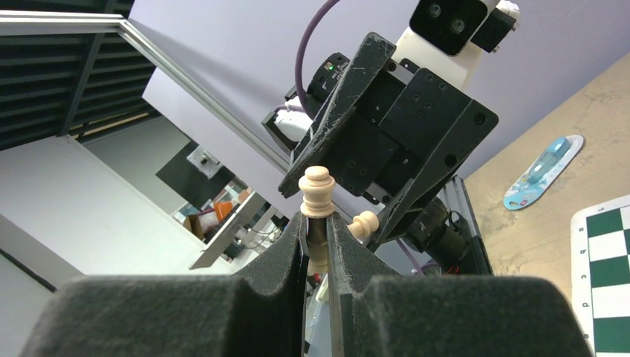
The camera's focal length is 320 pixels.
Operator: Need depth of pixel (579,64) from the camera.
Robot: About 25.2 inches.
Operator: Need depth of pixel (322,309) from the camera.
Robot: About 35.7 inches.
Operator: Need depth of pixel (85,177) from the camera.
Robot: About 106.0 inches.
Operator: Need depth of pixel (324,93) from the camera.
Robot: About 11.9 inches.
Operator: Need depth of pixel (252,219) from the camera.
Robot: About 55.1 inches.
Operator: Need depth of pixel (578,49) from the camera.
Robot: About 24.9 inches.
